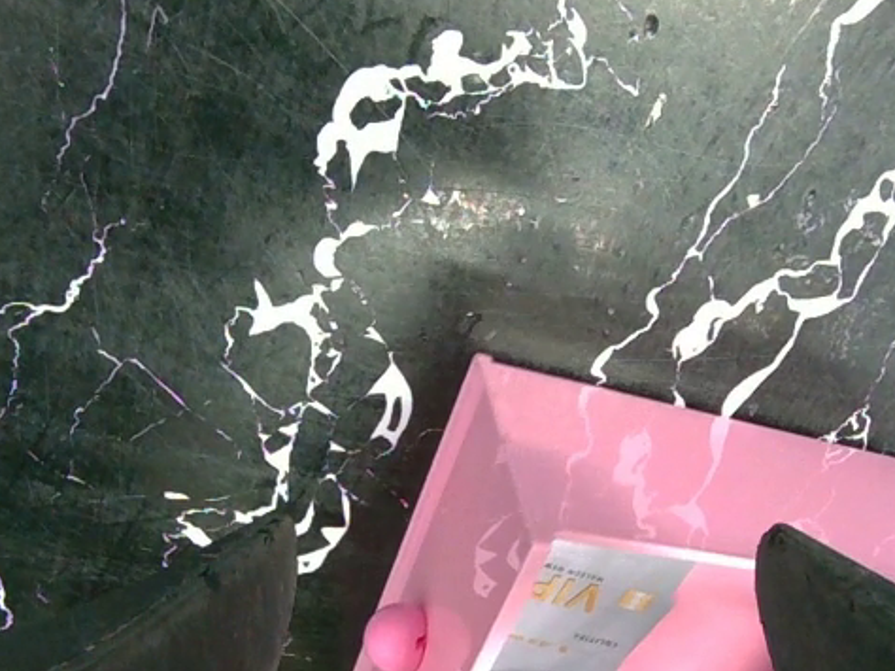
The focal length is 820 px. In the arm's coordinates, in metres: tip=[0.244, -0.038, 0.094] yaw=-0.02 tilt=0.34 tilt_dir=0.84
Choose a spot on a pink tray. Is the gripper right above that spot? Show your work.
Pink tray: pixel (586, 471)
Where the gripper would land: (456, 332)
Error right in the picture ≈ 0.024 m
Error up in the picture ≈ -0.017 m
Picture right, in the arm's axes = (cos(yaw), sin(yaw)) = (cos(-0.02), sin(-0.02)) = (1.000, -0.020)
Picture up, in the arm's axes = (-sin(yaw), cos(yaw)) = (0.020, 1.000)
Move = error right × picture right + error up × picture up = 0.024 × (1.000, -0.020) + (-0.017) × (0.020, 1.000) = (0.024, -0.017) m
New position = tip + move = (0.244, -0.038) + (0.024, -0.017) = (0.268, -0.055) m
Distance to move = √(0.024² + (-0.017)²) = 0.029 m
Lined up (within 0.02 m)? 0.029 ≥ 0.02, so no
